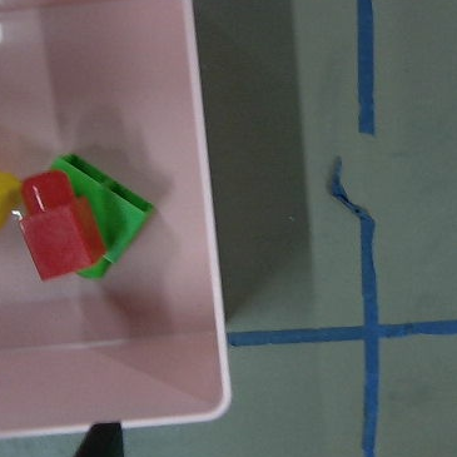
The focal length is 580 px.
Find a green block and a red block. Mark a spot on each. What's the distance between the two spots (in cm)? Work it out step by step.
Green block: at (122, 210), depth ≈ 34.8 cm
Red block: at (58, 225), depth ≈ 31.9 cm
Gap in the image plane ≈ 3.0 cm
Depth gap = 34.8 − 31.9 = 2.9 cm
Straight-line distance = √(gap in the image plane² + depth gap²) = √(3.0² + 2.9²) = 4.2 cm
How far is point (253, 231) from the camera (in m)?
0.385
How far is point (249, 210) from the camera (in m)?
0.383
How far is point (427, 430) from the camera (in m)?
0.409
